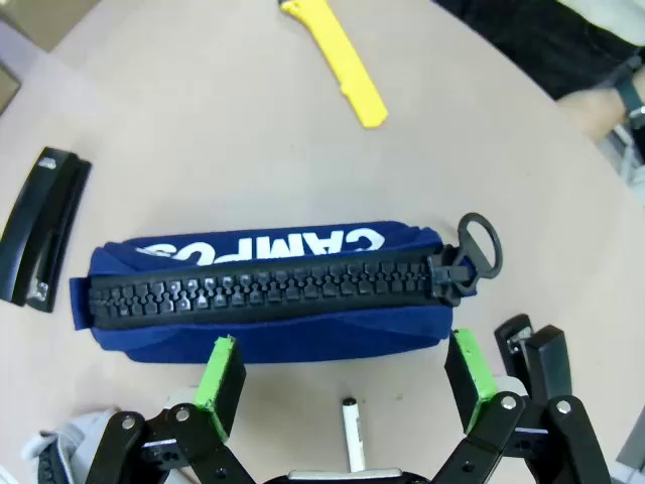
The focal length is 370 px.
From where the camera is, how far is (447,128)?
10.61 inches

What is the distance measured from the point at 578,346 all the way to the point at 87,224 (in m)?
0.42

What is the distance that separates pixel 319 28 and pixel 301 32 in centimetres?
1.7

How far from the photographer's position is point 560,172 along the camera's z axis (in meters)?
0.28

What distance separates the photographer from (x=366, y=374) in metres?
0.24

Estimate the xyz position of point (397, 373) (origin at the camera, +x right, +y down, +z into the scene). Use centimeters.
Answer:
(5.3, 8.8, 24.6)

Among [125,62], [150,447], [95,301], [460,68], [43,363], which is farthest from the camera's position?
[460,68]

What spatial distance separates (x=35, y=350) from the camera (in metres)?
0.22

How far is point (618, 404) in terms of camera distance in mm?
265

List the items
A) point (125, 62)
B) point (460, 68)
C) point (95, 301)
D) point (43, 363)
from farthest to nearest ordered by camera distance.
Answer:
point (460, 68)
point (125, 62)
point (43, 363)
point (95, 301)

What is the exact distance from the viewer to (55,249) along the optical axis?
214 mm

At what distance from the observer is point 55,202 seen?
0.20m

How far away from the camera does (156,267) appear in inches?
7.37

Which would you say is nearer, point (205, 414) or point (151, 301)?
point (205, 414)

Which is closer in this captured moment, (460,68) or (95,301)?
(95,301)

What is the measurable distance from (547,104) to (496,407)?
31.9 centimetres

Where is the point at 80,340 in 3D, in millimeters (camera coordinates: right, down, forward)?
(-178, 67, 223)

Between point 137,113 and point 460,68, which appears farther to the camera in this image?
point 460,68

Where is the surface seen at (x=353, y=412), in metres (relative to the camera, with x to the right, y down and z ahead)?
(0.021, 0.111, 0.232)

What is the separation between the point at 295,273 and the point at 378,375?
4.32 inches

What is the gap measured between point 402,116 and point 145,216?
0.20 metres

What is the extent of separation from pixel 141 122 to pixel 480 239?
27.1 cm

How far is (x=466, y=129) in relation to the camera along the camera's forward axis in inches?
10.68
